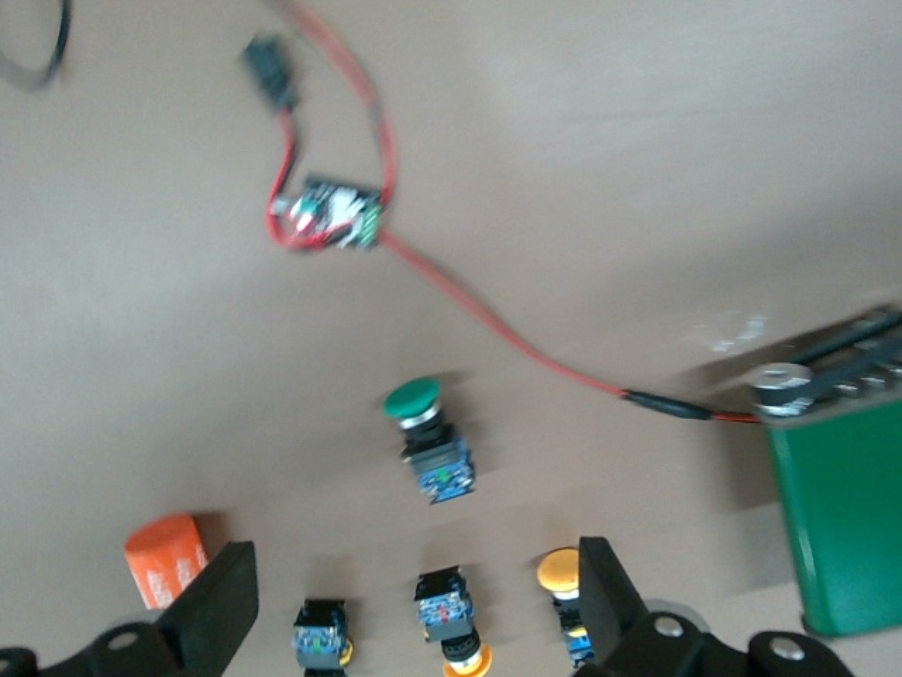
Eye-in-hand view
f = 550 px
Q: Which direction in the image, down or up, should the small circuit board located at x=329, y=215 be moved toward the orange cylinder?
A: down
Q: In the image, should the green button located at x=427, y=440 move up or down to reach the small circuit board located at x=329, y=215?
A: up
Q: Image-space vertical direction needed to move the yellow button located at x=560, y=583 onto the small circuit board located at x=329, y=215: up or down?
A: up
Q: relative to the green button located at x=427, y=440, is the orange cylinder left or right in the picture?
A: left
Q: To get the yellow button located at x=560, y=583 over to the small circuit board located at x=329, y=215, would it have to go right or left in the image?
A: left
